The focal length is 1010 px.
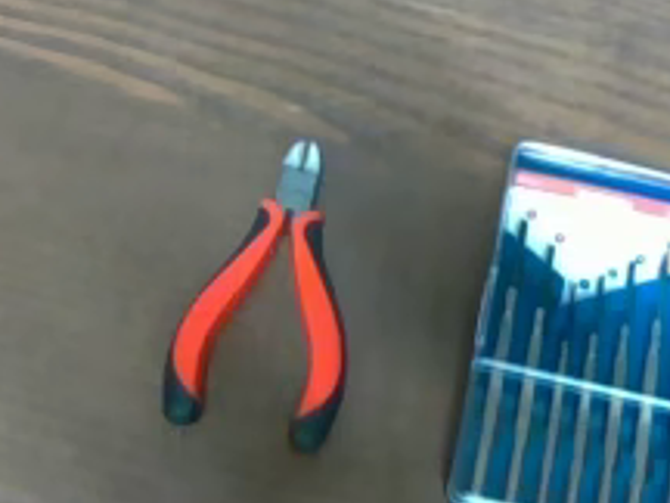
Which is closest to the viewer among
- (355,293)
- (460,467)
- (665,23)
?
(460,467)

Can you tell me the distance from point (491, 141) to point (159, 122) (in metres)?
0.121

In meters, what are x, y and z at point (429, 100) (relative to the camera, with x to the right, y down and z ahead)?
(0.036, -0.056, 0.380)

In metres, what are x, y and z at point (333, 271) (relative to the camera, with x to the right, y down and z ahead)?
(0.000, 0.007, 0.346)

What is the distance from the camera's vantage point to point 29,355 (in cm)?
32.8

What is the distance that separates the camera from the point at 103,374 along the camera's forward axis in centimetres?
32.6

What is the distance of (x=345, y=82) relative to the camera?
38.2 cm

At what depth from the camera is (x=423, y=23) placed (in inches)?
15.58

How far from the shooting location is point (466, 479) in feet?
1.011

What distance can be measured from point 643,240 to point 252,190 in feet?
0.453

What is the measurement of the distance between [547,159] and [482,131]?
2.9 centimetres

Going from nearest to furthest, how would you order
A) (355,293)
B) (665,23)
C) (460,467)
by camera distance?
1. (460,467)
2. (355,293)
3. (665,23)

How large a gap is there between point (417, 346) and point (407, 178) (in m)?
0.064

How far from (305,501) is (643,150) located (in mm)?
181

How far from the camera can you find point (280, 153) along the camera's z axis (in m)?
0.366

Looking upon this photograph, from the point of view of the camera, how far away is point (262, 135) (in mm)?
369

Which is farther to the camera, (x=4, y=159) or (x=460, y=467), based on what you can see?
(x=4, y=159)

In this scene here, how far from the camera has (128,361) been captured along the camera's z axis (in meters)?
0.328

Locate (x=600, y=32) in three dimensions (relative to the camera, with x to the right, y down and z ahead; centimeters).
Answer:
(10.5, -8.6, 39.8)

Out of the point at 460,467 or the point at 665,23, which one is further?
the point at 665,23

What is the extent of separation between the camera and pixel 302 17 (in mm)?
394

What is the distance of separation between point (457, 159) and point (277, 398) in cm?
11.1
